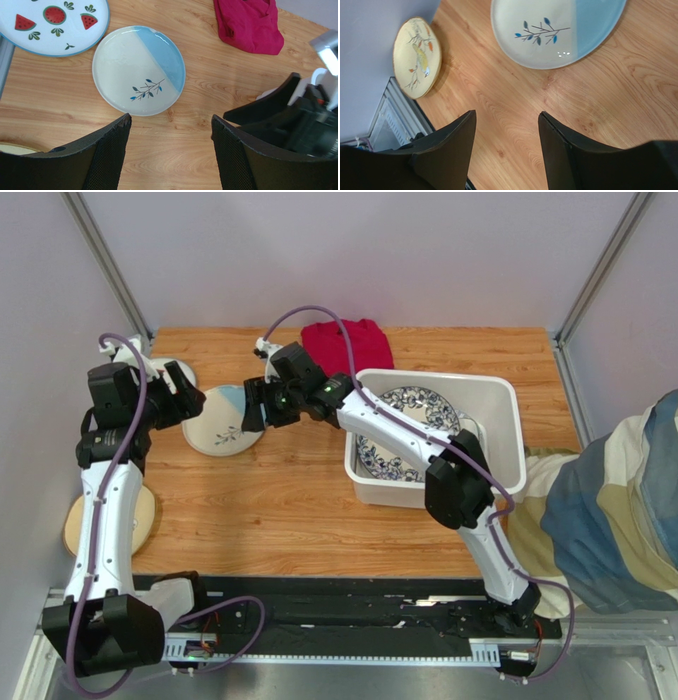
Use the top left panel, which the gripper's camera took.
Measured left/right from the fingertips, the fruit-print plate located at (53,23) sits 23.9 centimeters to the left.
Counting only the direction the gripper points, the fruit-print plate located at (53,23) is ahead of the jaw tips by 24.9 centimeters.
